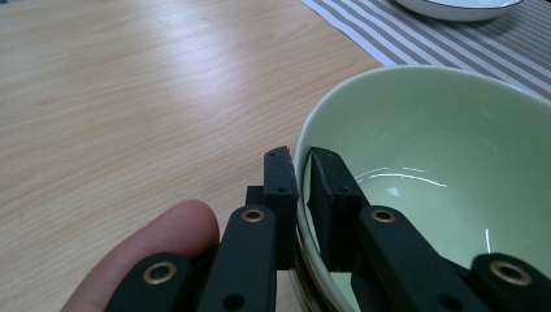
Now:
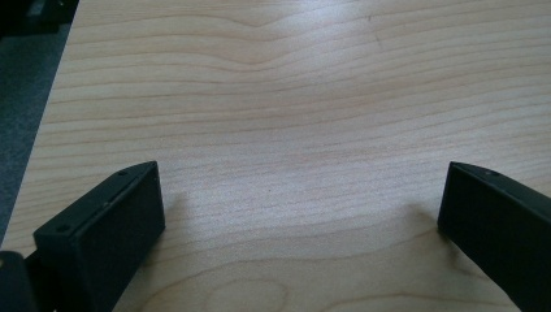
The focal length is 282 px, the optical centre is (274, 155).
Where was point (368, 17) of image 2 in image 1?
[19, 198]
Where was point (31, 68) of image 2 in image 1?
out of view
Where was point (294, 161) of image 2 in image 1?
out of view
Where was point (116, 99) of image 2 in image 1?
out of view
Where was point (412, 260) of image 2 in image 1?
out of view
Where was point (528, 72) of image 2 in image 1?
[117, 208]
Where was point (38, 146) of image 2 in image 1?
out of view
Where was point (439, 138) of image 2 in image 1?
[39, 281]
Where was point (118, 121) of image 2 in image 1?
out of view
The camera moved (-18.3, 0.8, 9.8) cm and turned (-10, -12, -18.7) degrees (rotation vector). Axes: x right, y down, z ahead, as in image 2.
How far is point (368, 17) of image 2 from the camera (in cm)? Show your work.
Same point in image 1: (19, 198)
Lens distortion: small
Corrected for the turn = (19, 198) rotated by (10, 12, 18.7) degrees = (115, 83)
Disparity in x = 115 - 368 = -253 px
Pixels from centre = 115 - 274 = -159 px
Depth = (focal length × move right - pixels from centre × move ahead) / disparity = (282 × (-18.3) - (-159) × 9.8) / (-253) = (-5160.6 - (-1558.2)) / (-253) = -3602.4 / (-253) = 14.2 cm
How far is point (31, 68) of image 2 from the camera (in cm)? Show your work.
Same point in image 1: out of view, so can't triangulate
Depth ≈ 91.7 cm
